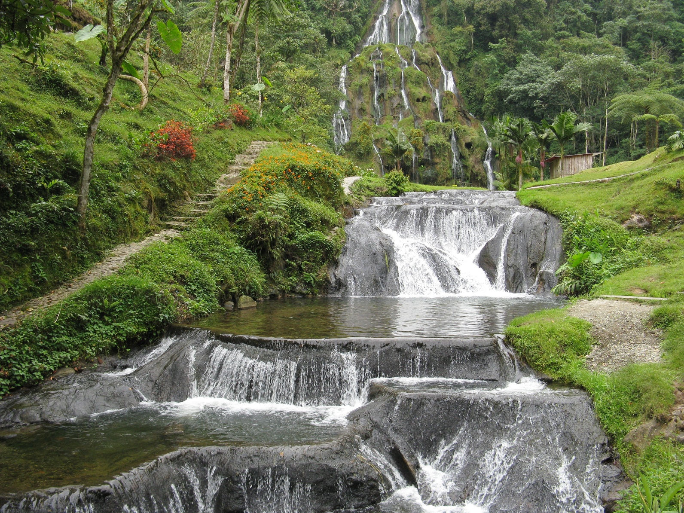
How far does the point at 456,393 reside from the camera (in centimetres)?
596

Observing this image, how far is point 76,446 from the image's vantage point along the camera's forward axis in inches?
215

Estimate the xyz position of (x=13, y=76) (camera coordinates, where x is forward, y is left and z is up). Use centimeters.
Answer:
(1262, 926, 507)

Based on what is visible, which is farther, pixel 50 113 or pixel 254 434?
pixel 50 113

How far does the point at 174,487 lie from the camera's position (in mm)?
4793

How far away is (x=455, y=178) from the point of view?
3744 cm

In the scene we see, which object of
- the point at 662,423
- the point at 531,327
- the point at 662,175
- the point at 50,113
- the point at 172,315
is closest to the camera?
the point at 662,423

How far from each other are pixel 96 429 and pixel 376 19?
57.2m

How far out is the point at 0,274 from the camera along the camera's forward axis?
25.8 ft

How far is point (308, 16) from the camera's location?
37.9 metres

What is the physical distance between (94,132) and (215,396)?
5.90m

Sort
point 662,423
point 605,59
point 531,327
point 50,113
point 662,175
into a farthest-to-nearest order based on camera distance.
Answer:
point 605,59, point 662,175, point 50,113, point 531,327, point 662,423

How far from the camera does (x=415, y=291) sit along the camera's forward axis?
14266mm

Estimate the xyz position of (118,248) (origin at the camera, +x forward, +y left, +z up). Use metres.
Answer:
(10.66, 5.32, 0.18)

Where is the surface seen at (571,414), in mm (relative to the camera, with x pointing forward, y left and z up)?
(5598, -2871, -1979)

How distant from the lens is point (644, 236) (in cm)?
1260

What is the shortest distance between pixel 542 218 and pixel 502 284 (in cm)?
296

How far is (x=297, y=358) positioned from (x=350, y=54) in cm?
4793

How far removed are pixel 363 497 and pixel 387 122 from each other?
38.7 meters

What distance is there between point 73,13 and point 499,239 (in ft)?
63.1

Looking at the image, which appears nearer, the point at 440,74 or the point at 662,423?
the point at 662,423

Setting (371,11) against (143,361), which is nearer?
(143,361)

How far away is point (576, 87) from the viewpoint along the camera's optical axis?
34688 millimetres
